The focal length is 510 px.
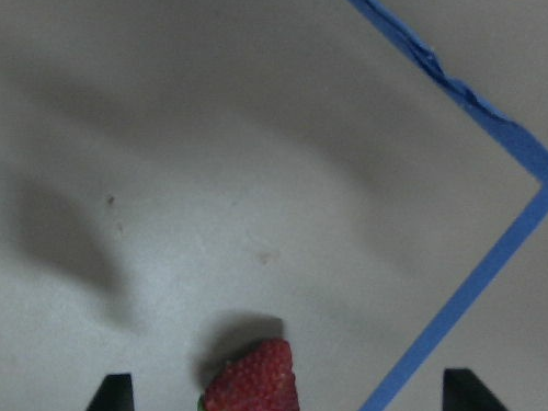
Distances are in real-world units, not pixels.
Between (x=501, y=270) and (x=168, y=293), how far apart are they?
12.8cm

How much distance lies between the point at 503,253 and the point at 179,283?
123 mm

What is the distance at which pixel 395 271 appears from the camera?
7.38 inches

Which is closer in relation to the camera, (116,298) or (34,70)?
(34,70)

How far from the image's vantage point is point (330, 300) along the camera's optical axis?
0.184 m

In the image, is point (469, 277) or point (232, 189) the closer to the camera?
point (232, 189)

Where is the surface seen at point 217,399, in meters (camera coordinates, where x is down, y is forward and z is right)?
(0.061, 0.160, -0.018)

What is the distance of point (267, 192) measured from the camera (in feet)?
0.533

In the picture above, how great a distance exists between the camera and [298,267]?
17.5cm

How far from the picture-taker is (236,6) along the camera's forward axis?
141mm

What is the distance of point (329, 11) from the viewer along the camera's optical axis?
0.149 metres

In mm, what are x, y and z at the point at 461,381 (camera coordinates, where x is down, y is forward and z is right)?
(47, 139, 50)

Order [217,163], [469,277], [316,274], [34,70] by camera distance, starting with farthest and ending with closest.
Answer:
[469,277] > [316,274] > [217,163] > [34,70]

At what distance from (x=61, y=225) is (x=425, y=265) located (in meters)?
0.127

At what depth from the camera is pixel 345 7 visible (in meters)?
0.150

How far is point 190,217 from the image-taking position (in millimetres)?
158

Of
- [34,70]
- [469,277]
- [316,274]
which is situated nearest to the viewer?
[34,70]

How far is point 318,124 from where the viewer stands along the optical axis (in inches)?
6.30

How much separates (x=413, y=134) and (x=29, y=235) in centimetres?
12.5

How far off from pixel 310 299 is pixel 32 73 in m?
0.114

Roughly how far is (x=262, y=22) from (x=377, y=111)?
0.047 meters

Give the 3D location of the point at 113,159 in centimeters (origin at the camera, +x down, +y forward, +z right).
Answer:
(-1.3, 14.5, -4.6)

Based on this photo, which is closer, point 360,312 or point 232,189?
point 232,189
